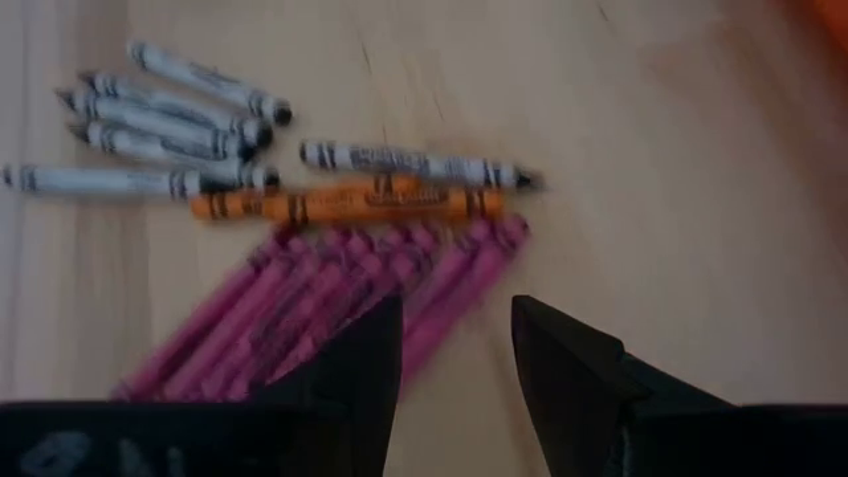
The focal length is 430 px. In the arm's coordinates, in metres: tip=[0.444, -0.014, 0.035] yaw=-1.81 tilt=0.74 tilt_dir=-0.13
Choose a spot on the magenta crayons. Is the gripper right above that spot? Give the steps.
Magenta crayons: pixel (331, 292)
Spot straight below the gripper: (468, 339)
Error right in the image ≈ -0.045 m
Error up in the image ≈ 0.015 m
Image right, in the arm's axes = (cos(yaw), sin(yaw)) = (cos(-1.81), sin(-1.81)) = (-0.237, -0.972)
Image up, in the arm's axes = (-sin(yaw), cos(yaw)) = (0.972, -0.237)
Move = error right × image right + error up × image up = -0.045 × (-0.237, -0.972) + 0.015 × (0.972, -0.237) = (0.025, 0.040) m
Target = tip + move = (0.444, -0.014) + (0.025, 0.040) = (0.469, 0.026) m
Distance to move = √(0.025² + 0.040²) = 0.047 m
Lined up (within 0.02 m)? 0.047 ≥ 0.02, so no
